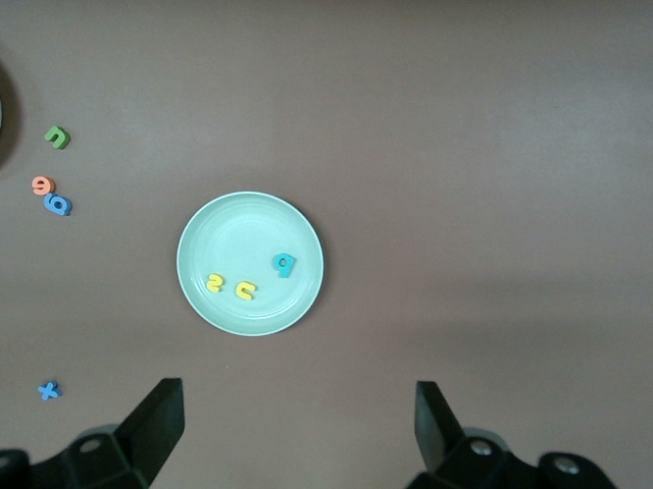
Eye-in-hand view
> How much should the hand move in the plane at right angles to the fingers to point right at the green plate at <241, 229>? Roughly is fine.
In the wrist camera view, aligning the jaws with the green plate at <241, 229> takes a move of 4 inches left and 1 inch up.
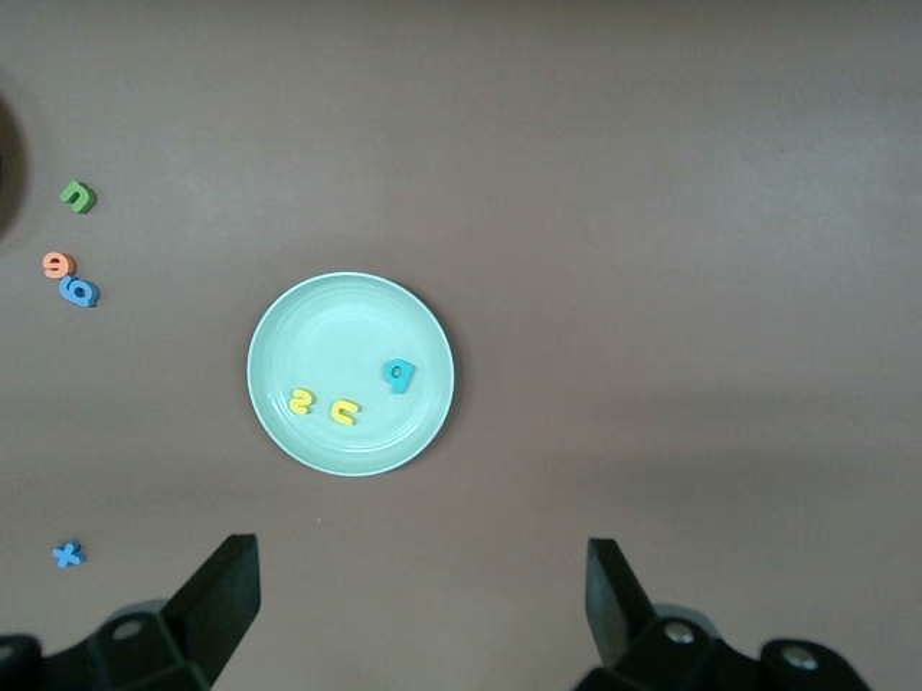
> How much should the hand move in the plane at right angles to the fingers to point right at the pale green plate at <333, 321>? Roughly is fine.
In the wrist camera view, aligning the jaws with the pale green plate at <333, 321> takes a move of 4 inches left and 2 inches up.
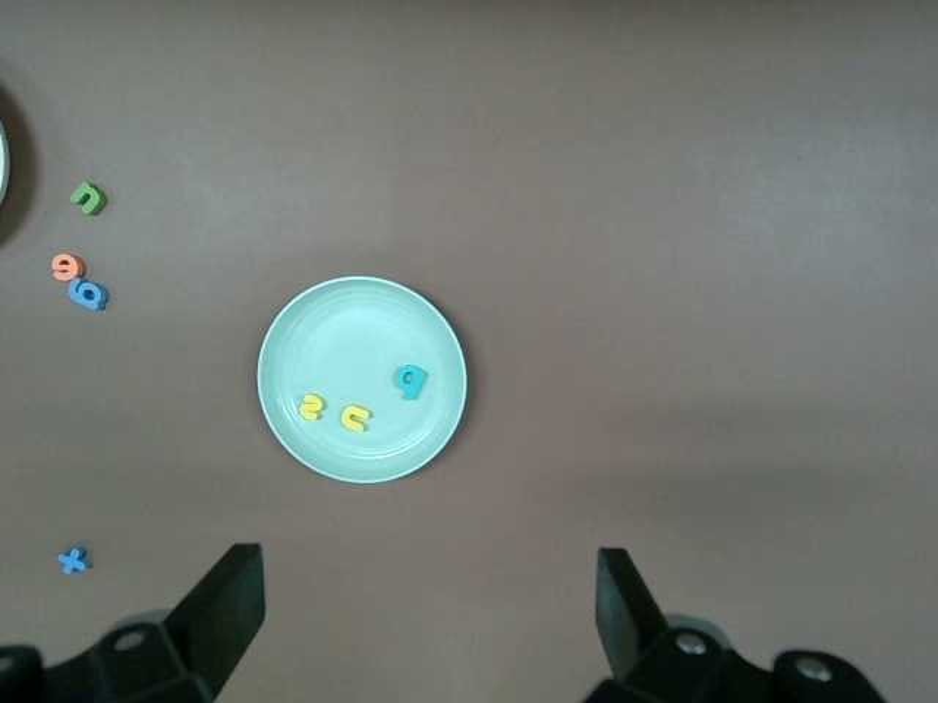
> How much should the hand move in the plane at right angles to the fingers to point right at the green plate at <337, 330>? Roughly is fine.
In the wrist camera view, aligning the jaws with the green plate at <337, 330> takes a move of 5 inches left and 1 inch up.
